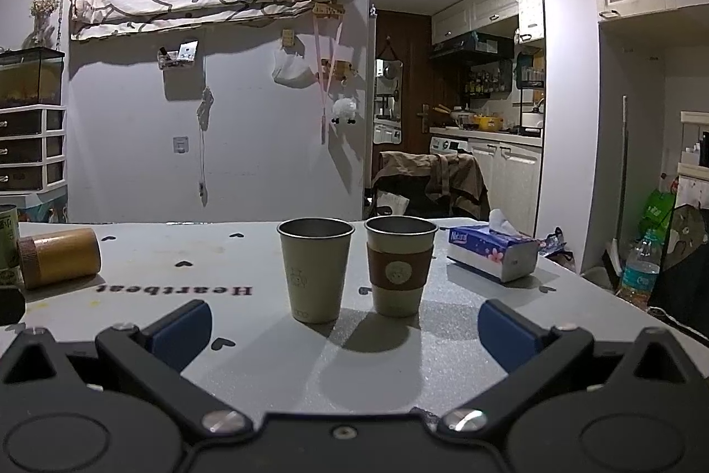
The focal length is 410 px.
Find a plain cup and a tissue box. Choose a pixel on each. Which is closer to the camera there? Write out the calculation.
Plain cup: pixel (316, 268), depth: about 41.3 cm
Tissue box: pixel (495, 254), depth: about 54.0 cm
Compare the depths: 41.3 < 54.0
Answer: plain cup
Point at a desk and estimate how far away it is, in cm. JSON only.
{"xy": [589, 304], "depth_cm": 45.8}
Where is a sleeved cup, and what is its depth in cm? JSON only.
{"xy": [399, 265], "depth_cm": 43.0}
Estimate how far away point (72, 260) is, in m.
0.463
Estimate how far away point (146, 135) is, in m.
1.303
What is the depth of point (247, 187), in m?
1.405
